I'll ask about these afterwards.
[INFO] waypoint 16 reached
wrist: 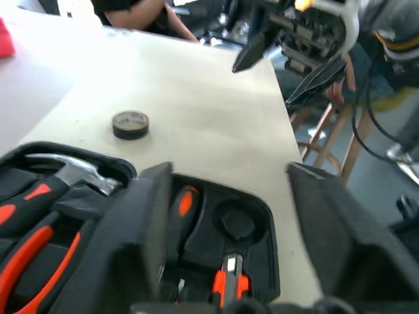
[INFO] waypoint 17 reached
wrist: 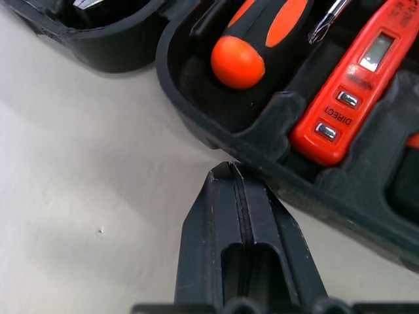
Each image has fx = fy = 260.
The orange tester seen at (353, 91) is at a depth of 0.091 m.
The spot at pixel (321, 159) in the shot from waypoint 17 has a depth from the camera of 0.082 m.
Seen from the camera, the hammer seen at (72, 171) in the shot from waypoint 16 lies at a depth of 0.254 m.
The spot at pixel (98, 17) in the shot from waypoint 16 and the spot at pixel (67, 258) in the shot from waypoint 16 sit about 1.020 m from each other.
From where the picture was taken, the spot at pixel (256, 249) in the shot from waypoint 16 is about 0.231 m away.
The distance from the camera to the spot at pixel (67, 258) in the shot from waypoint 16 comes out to 0.195 m.
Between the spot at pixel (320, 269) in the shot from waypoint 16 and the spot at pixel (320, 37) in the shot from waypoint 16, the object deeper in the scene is the spot at pixel (320, 37) in the shot from waypoint 16.
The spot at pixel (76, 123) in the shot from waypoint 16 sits 0.337 m from the camera.
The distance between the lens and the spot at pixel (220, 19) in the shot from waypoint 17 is 0.101 m.
